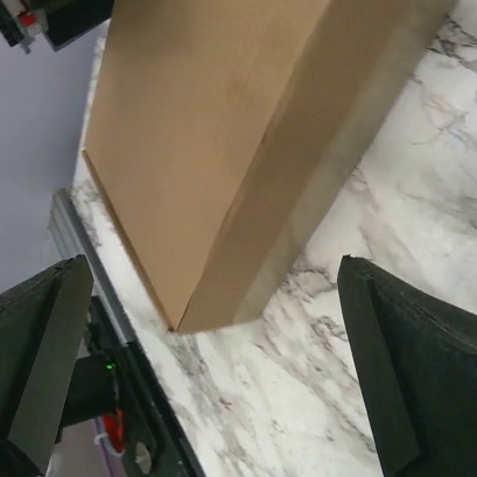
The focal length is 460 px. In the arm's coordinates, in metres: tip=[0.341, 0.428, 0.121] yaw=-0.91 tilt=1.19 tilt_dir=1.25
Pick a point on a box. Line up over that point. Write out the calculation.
Box: at (266, 46)
Going straight down, the gripper lands at: (397, 251)
Offset right in the image: about -0.012 m
Offset up in the image: about 0.084 m
Image right, in the arm's axes = (cos(yaw), sin(yaw)) = (cos(-0.91), sin(-0.91)) = (0.614, -0.790)
Image up, in the arm's axes = (-sin(yaw), cos(yaw)) = (0.790, 0.614)
Move = offset right * image right + offset up * image up = -0.012 * (0.614, -0.790) + 0.084 * (0.790, 0.614) = (0.059, 0.061) m
Goal = tip + move = (0.341, 0.428) + (0.059, 0.061) = (0.400, 0.489) m
Length of the move = sqrt(0.059^2 + 0.061^2) = 0.085 m
Lined up before moving (within 0.02 m)? 0.085 >= 0.02, so no
